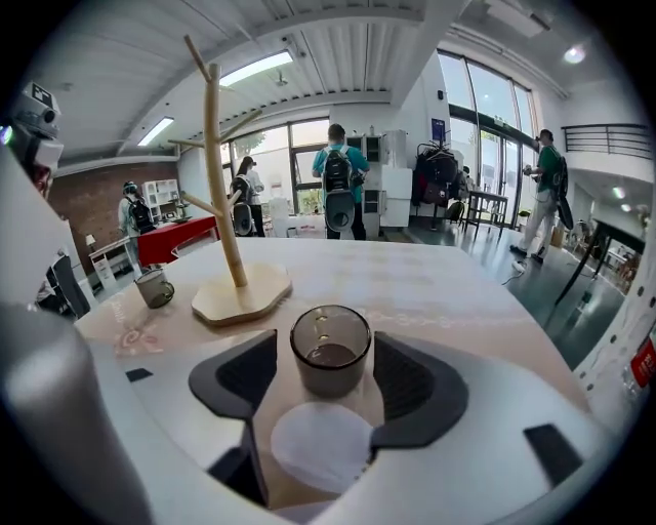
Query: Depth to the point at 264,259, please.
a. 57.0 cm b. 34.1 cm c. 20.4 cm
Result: b
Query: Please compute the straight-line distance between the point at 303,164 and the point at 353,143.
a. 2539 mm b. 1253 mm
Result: b
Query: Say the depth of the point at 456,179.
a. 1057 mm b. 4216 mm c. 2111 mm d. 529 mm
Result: c
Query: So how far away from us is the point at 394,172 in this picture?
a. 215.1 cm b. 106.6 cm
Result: a
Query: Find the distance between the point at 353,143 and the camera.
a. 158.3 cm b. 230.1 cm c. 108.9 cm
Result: b
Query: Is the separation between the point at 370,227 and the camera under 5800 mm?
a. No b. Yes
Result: b
